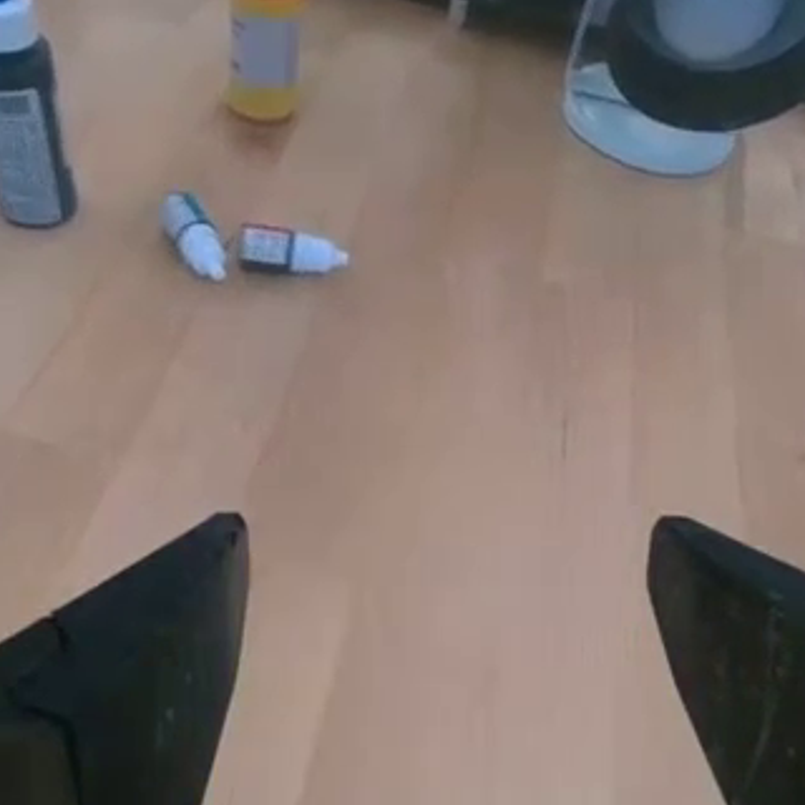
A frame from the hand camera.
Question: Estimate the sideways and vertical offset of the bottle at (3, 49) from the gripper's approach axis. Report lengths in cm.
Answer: 15.3 cm to the left and 8.4 cm up

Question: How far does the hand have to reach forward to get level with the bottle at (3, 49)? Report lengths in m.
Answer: roughly 0.241 m

